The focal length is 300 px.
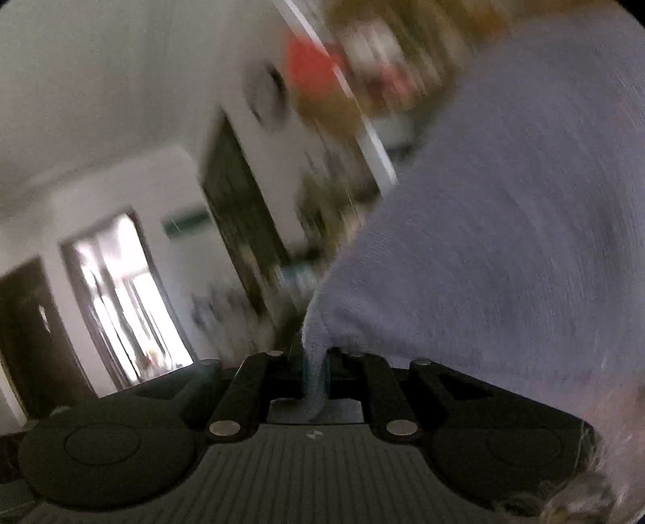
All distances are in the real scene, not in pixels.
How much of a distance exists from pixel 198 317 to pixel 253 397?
272.6cm

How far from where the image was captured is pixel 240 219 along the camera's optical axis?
6.986 ft

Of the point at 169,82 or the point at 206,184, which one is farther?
the point at 206,184

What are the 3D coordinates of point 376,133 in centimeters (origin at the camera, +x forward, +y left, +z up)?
(50.5, -11.8, 25.0)

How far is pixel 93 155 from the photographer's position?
2.058 metres

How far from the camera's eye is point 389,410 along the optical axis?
0.203 ft

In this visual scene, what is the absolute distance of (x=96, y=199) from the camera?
2267mm

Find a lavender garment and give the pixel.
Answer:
(503, 242)

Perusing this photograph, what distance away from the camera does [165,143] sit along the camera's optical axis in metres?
2.484

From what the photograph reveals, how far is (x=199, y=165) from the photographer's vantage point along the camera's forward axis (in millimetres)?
2467

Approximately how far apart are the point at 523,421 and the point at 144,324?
9.620 ft

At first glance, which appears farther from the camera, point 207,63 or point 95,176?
point 95,176

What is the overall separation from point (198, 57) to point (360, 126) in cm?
178.7

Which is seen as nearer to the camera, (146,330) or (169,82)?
(169,82)

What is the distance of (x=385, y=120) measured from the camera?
0.486 metres

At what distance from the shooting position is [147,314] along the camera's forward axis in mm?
2469

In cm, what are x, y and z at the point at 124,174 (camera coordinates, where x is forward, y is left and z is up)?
(236.4, 178.7, 90.4)

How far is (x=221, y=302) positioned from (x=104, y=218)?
1409 mm
